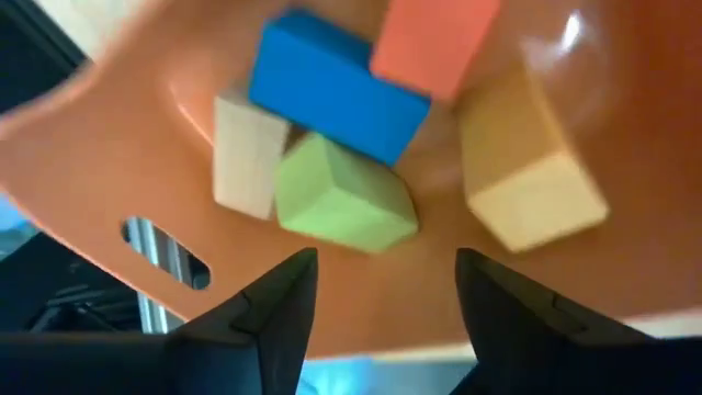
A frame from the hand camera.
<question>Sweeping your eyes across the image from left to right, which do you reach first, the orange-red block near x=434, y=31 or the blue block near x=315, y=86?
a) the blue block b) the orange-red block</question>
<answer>a</answer>
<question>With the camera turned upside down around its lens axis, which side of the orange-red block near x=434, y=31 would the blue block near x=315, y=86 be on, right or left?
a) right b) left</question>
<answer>a</answer>
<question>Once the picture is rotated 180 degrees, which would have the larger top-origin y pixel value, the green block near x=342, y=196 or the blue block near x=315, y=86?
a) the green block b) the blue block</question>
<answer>b</answer>
